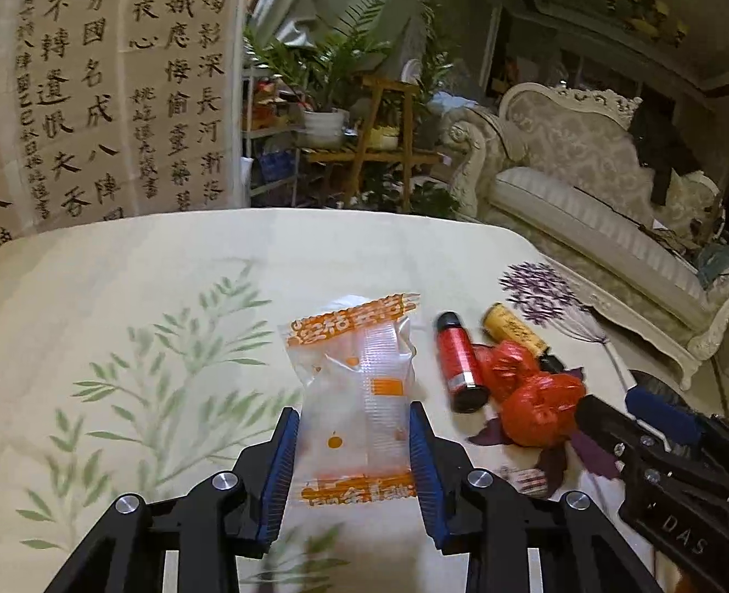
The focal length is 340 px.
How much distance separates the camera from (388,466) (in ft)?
0.325

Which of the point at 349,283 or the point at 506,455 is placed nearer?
the point at 506,455

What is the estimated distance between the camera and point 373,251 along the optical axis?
0.311 m

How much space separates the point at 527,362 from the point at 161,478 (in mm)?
210

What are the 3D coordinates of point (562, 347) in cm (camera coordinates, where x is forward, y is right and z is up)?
(24.2, 16.5, -3.7)

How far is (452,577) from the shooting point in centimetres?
10.8

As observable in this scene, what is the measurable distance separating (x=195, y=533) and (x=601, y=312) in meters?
1.729

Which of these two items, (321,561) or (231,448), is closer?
(321,561)

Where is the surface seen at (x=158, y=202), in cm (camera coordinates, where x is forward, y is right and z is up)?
(76.3, -54.9, 26.9)

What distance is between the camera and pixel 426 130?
1.196 metres

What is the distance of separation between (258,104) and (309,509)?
4.725 ft

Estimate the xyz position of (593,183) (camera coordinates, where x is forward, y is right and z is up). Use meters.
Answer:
(1.570, 1.339, 0.702)

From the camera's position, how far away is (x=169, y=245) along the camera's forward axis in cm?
28.3

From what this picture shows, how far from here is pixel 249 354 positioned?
19.7 centimetres

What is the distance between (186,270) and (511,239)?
0.361 metres

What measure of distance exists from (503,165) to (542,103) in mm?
752

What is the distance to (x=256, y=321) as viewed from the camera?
221mm

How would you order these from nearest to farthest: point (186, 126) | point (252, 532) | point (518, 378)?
point (252, 532)
point (518, 378)
point (186, 126)

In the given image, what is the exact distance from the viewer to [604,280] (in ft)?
4.154

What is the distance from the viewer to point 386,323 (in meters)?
0.120

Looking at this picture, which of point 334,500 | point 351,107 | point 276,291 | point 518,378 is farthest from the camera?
point 351,107

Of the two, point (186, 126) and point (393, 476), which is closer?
point (393, 476)

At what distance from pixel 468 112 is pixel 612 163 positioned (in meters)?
0.967
